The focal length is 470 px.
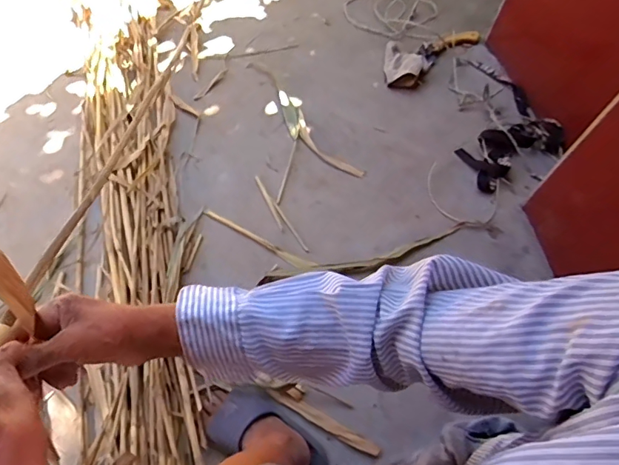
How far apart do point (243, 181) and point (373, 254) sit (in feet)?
1.25

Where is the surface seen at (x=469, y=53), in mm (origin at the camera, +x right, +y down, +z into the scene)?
(496, -556, 1451)

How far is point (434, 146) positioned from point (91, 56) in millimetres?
1060

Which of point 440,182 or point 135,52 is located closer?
point 440,182

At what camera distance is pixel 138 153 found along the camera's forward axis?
1.21 meters

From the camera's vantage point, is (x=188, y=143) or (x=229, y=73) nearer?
(x=188, y=143)

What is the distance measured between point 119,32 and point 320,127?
0.74 m

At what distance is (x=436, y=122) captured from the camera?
1.30 metres

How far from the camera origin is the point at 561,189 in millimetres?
977

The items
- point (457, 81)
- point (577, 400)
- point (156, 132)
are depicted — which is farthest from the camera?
point (457, 81)

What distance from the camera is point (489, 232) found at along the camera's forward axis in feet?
3.60

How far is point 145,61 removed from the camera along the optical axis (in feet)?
4.64

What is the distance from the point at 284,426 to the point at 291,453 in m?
0.08

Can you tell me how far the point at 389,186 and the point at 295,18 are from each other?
81.8 cm

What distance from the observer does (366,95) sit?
4.548ft

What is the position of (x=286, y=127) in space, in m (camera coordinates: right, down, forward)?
(-0.064, -0.289, 1.287)

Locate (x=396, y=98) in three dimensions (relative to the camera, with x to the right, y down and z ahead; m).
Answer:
(0.254, -0.390, 1.364)

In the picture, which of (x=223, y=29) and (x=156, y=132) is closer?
(x=156, y=132)

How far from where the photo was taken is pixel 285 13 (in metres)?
1.64

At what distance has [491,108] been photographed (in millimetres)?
1305

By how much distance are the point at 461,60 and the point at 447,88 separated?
0.12 metres

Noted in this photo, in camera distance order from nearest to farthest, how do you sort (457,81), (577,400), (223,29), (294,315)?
(577,400) → (294,315) → (457,81) → (223,29)

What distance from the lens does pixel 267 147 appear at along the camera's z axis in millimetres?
1251
